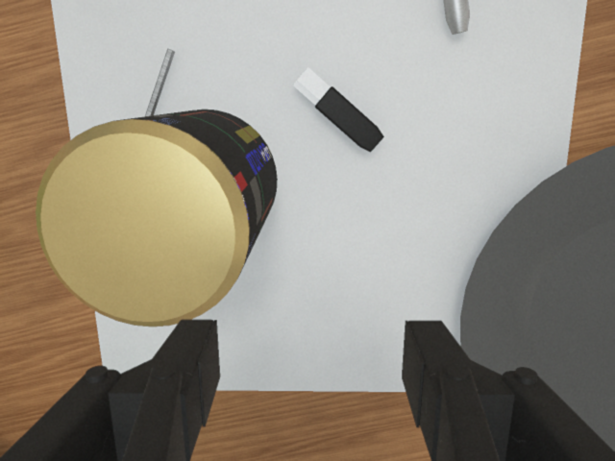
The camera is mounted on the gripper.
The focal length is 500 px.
In the wrist-mounted camera's picture, how far above or below the tool's aim does the driver bit appear (cm)? Roughly is fine.
7 cm up.
How far forward must the end effector still travel before its fingertips draw even with the plug at (339, 110) (cm)? Roughly is fine.
13 cm.
how to center the jaws on the plug at (339, 110)? left or right, up or down, how much
I need it in cm. Roughly is fine.
1 cm to the right, then 6 cm up.
The can: lateral and vertical shift needed to align the TCP (cm)? Roughly is fine.
5 cm to the left, then 3 cm up.
Is the gripper currently to the right of the driver bit, so that it must move left?
Yes.
